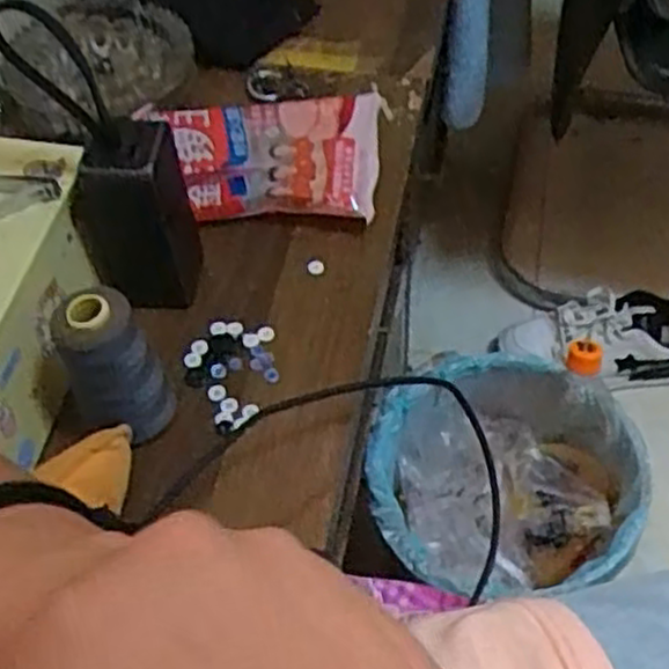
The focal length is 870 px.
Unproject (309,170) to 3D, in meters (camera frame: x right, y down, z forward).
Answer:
(-0.018, -0.119, 0.648)

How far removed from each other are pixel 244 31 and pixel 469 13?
226mm

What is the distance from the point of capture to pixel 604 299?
1099 millimetres

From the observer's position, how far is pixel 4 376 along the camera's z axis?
510 mm

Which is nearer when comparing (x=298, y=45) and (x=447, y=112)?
(x=298, y=45)

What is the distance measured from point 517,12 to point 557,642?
35.59 inches

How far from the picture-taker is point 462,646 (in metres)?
0.37

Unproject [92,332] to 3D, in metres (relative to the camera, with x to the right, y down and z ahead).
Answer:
(-0.134, 0.000, 0.495)

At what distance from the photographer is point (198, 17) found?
2.629ft

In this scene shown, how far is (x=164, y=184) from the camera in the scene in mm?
533

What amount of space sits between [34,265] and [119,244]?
64mm

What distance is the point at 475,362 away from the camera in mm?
836

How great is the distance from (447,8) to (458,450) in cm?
44.5

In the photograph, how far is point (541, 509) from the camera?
78.0cm

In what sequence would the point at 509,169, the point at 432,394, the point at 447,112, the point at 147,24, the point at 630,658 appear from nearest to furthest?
the point at 630,658
the point at 147,24
the point at 432,394
the point at 447,112
the point at 509,169

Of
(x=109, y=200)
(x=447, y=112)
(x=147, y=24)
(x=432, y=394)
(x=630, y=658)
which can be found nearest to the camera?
(x=630, y=658)

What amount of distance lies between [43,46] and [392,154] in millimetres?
293

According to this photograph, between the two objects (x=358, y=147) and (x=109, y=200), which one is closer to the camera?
(x=109, y=200)

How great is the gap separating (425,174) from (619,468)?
18.65 inches

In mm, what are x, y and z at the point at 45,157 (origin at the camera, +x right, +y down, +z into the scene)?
(-181, -110, 569)

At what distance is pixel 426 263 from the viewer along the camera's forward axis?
49.71 inches

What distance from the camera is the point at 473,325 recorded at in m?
1.17

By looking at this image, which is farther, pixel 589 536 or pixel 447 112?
pixel 447 112
